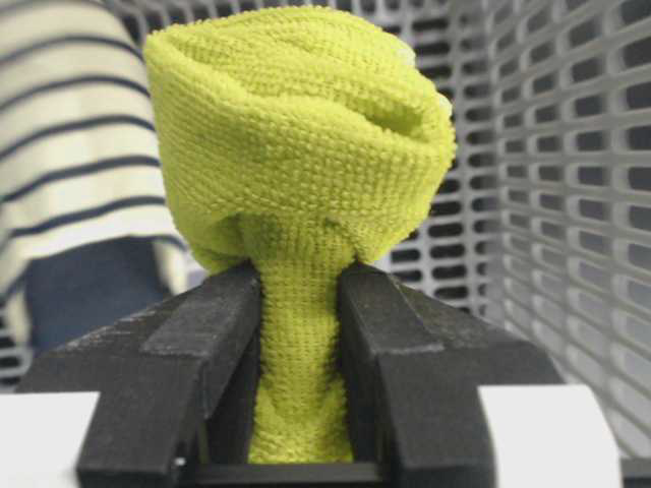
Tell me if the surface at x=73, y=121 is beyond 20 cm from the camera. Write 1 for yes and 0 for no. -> 1
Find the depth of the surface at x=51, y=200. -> 28.1 cm
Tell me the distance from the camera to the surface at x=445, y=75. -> 38.6 cm
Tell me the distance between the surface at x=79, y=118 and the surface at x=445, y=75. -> 21.4 cm
